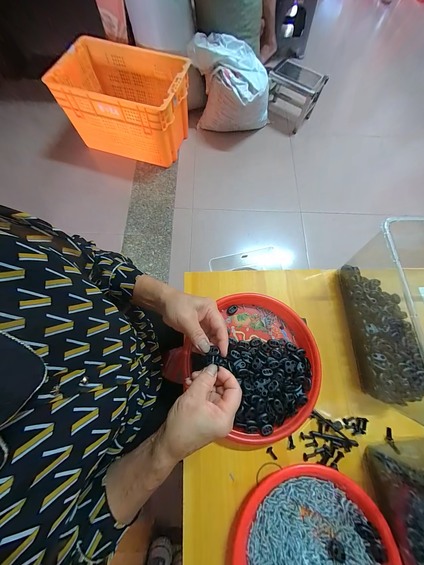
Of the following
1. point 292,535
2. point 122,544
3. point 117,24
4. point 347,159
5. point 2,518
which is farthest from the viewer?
point 347,159

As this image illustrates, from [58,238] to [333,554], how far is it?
1.917ft

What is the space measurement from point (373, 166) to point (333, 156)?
32.0cm

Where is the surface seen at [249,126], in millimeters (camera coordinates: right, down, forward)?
(247, -1031, 1255)

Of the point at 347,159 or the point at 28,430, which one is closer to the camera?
the point at 28,430

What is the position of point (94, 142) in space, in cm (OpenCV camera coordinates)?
(-67.6, -80.6, 109.1)

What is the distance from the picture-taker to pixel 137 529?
2.113 feet

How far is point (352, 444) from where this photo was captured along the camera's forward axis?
1.048 ft

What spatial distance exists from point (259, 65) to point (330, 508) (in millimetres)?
1784

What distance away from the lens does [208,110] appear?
3.831ft

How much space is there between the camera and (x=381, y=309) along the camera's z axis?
36.2 centimetres

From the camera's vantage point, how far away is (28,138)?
1.35 metres

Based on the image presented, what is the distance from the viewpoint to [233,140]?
126.7 cm

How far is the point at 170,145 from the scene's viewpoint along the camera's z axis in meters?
1.02

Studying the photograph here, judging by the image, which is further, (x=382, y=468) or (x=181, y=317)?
(x=382, y=468)

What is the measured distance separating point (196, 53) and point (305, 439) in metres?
1.57

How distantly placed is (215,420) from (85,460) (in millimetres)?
136

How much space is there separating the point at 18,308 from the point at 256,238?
1.12 m

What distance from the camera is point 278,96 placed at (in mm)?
1307

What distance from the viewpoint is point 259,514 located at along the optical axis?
0.28 m

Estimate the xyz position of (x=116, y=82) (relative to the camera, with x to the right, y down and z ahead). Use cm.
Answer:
(-54.9, -115.0, 109.3)

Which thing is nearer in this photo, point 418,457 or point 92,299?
point 92,299

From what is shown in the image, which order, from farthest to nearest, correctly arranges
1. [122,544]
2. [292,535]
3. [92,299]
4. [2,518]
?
[122,544] → [292,535] → [92,299] → [2,518]
